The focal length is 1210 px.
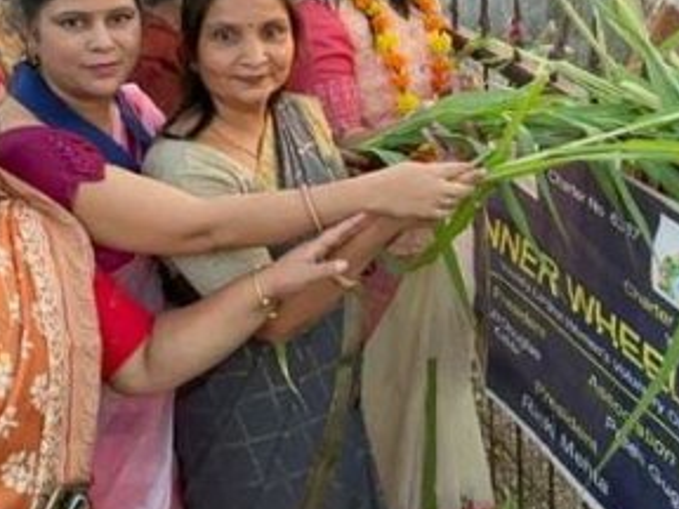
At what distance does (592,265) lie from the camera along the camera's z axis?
7.12 feet

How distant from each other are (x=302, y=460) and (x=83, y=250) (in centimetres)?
57

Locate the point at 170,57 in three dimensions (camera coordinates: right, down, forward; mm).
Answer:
(-355, -427, 2694)

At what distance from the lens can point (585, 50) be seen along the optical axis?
2.43 m

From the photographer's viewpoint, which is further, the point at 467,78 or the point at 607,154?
the point at 467,78

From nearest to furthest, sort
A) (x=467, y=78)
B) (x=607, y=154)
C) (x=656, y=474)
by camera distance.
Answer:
(x=607, y=154)
(x=656, y=474)
(x=467, y=78)

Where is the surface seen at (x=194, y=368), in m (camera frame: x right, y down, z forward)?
(-0.24, 0.19, 2.10)

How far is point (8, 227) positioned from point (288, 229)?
43 centimetres

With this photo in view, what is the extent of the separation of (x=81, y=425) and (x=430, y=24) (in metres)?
1.43

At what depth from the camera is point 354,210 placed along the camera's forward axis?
199 centimetres

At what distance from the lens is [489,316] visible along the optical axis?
279 cm

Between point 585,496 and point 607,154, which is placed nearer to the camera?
point 607,154

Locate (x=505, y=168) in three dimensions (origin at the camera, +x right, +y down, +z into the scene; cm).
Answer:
(26, -13, 183)

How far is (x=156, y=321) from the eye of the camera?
215 cm

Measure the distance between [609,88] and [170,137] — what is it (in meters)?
0.80

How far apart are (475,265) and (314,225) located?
0.92 m

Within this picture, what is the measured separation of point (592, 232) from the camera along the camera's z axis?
2.16 meters

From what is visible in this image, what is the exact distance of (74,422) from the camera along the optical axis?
6.66 feet

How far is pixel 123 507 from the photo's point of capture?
227 cm

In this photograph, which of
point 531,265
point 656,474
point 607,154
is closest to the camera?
point 607,154

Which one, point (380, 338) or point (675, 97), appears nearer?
point (675, 97)

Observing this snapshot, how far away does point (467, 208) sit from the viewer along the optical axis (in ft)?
6.44

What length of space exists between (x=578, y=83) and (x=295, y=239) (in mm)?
566
